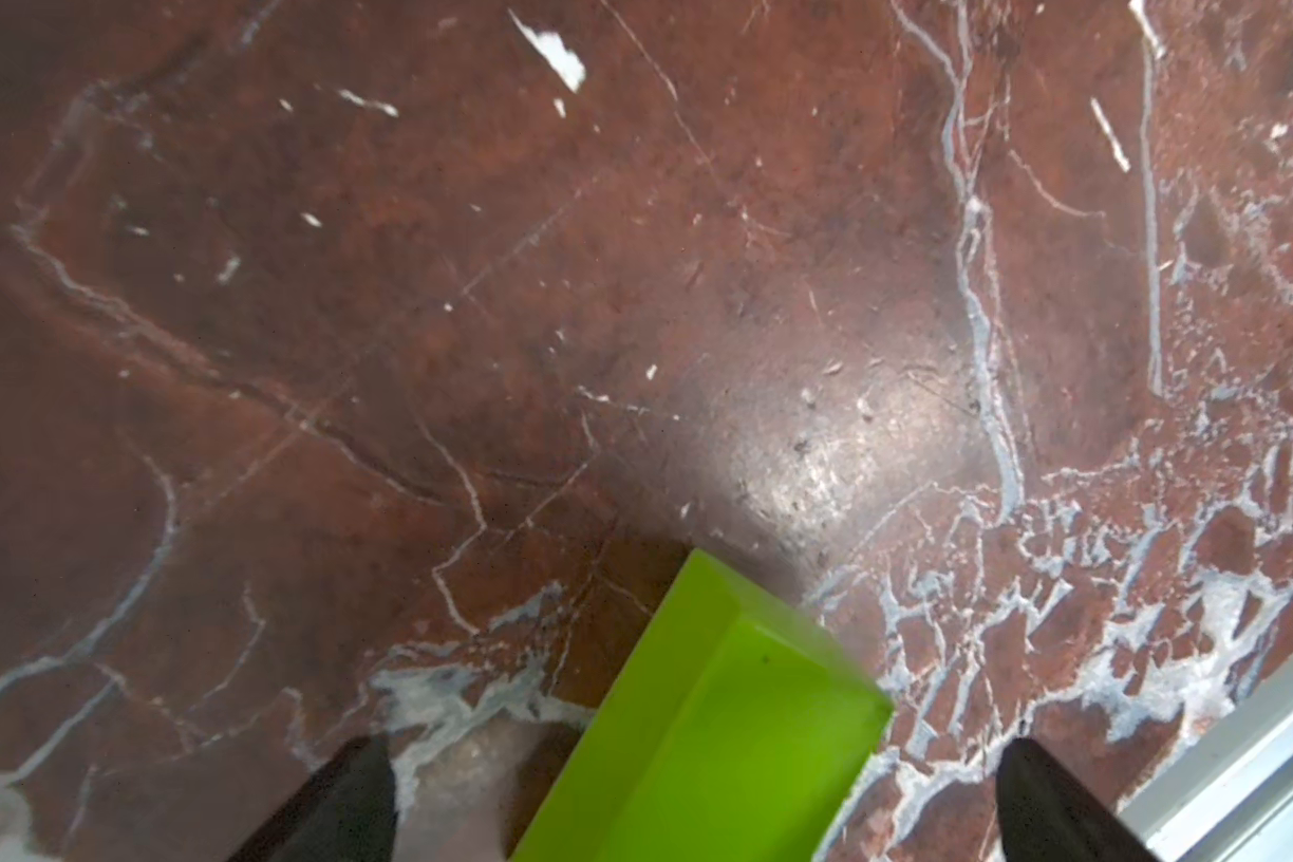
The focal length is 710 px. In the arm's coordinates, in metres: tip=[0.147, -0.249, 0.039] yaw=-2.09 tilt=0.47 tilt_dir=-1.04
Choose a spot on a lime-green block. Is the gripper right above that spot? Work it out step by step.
Lime-green block: pixel (725, 747)
Where the gripper would land: (692, 777)
Offset right in the picture ≈ 0.004 m
Offset up in the picture ≈ 0.003 m
Picture right, in the arm's axes = (cos(yaw), sin(yaw)) = (cos(-2.09), sin(-2.09)) = (-0.496, -0.868)
Picture up, in the arm's axes = (-sin(yaw), cos(yaw)) = (0.868, -0.496)
Move = offset right × picture right + offset up × picture up = 0.004 × (-0.496, -0.868) + 0.003 × (0.868, -0.496) = (0.001, -0.005) m
New position = tip + move = (0.147, -0.249) + (0.001, -0.005) = (0.148, -0.254) m
Distance to move = √(0.001² + (-0.005)²) = 0.005 m
Lined up (within 0.02 m)? 0.005 < 0.02, so yes
